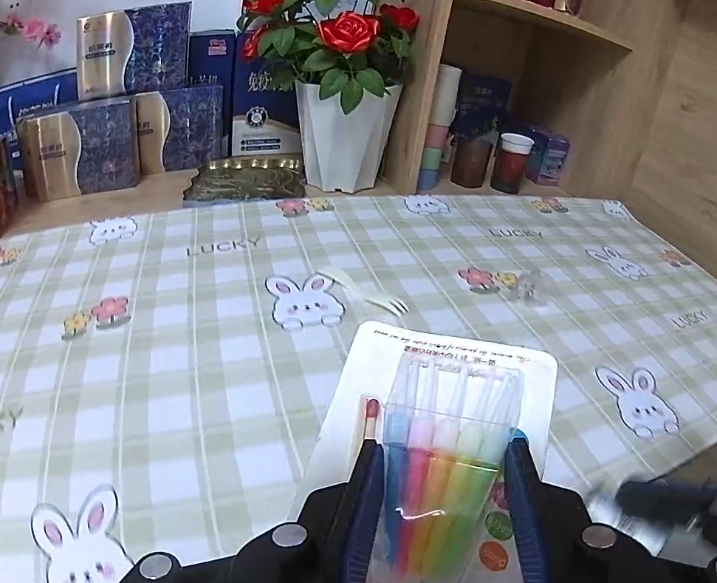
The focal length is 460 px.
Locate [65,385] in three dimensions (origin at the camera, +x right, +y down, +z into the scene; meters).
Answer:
(-0.259, 0.072, 0.329)

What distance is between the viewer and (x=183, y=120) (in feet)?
2.523

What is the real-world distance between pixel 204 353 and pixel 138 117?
1.936 feet

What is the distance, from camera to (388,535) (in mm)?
112

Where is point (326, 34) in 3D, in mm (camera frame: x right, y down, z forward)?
(-56, -342, 540)

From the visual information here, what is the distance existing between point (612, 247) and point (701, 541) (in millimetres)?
622

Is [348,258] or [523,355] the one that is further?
[348,258]

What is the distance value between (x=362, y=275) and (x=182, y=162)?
53.2 centimetres

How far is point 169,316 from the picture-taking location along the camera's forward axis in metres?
0.415

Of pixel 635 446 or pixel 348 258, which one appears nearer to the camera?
pixel 635 446

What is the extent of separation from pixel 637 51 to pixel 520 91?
1.221ft

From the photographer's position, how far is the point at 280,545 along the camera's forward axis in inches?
2.86

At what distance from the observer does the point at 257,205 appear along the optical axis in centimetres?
63.4

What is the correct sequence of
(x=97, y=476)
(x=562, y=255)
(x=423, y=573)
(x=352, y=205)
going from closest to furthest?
1. (x=423, y=573)
2. (x=97, y=476)
3. (x=562, y=255)
4. (x=352, y=205)

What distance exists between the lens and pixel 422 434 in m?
0.123

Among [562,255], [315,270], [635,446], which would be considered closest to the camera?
[635,446]

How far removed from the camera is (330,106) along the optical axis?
658 mm

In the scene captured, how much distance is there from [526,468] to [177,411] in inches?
11.61

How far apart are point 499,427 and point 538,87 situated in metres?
1.079

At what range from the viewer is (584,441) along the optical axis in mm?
320

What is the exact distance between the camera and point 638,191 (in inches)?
33.69

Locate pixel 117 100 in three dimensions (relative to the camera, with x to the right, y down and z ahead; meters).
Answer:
(-0.435, -0.335, 0.667)

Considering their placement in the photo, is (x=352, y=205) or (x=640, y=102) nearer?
(x=352, y=205)
